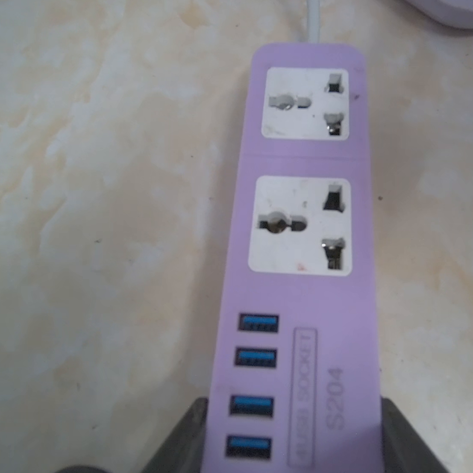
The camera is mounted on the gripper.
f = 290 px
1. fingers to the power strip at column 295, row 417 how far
approx 2.0 cm
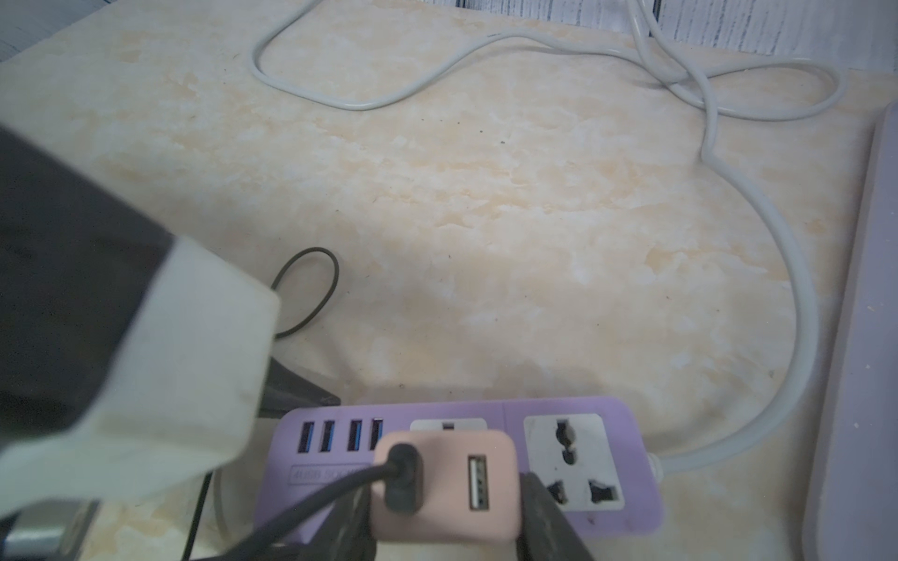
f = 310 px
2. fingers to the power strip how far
approx 5.6 cm
